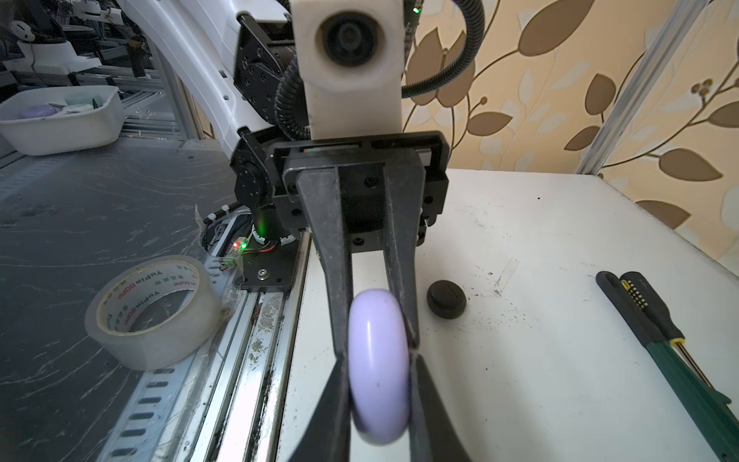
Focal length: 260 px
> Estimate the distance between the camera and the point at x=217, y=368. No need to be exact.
Somewhere near 25 cm.
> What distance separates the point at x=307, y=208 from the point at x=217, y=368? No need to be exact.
Around 23 cm, point to point.
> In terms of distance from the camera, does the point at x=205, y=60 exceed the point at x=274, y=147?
yes
